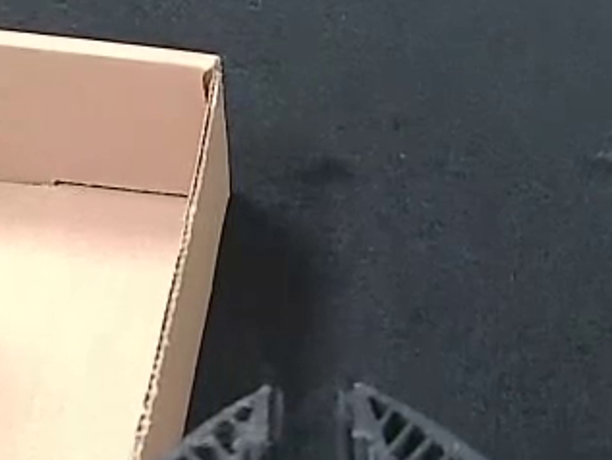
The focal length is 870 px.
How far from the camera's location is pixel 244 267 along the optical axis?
0.812 feet

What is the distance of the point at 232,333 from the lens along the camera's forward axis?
23.5 centimetres

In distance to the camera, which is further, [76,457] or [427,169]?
[427,169]

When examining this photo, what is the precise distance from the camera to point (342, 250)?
25.2 cm

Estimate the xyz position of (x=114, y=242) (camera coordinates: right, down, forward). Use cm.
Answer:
(-5.3, 0.4, 25.1)

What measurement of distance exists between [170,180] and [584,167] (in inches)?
5.01

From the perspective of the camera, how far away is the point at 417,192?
26.5 centimetres

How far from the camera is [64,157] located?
0.834ft

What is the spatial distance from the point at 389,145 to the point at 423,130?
1.3 centimetres

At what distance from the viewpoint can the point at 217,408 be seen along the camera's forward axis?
0.221 m

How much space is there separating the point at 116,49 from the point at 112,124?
24mm

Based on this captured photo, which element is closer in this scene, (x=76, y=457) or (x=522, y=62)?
(x=76, y=457)

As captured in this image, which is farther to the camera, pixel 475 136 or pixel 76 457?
pixel 475 136

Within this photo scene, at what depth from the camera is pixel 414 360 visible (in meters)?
0.230

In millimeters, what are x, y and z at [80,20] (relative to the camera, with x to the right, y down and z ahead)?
(-76, -70, 310)

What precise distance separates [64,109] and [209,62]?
1.73 inches

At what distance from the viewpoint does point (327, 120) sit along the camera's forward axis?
283 mm

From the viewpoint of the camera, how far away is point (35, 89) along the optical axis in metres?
0.235

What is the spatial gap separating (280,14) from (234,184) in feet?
0.257

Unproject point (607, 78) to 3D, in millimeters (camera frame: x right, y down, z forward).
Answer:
(103, -52, 297)
